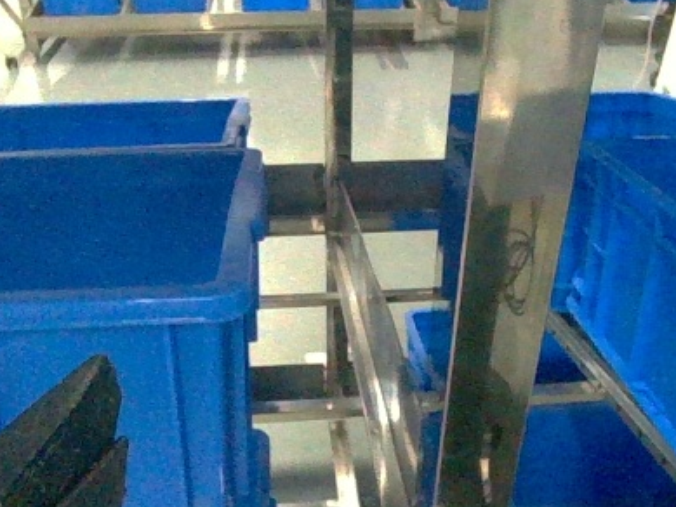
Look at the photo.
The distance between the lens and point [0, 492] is 7.2 centimetres.
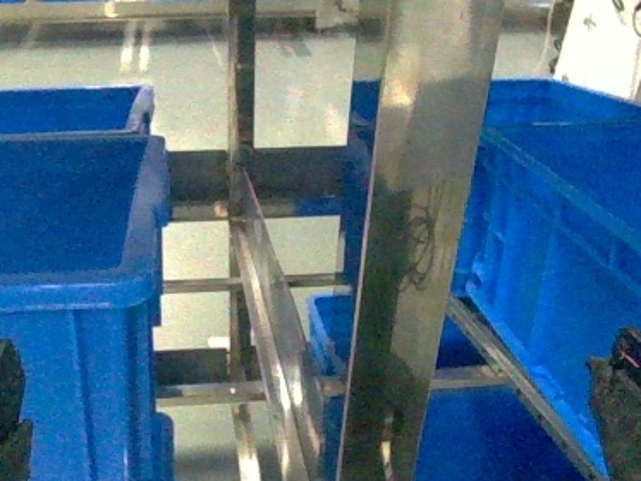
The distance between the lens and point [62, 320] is 35.6 centimetres.
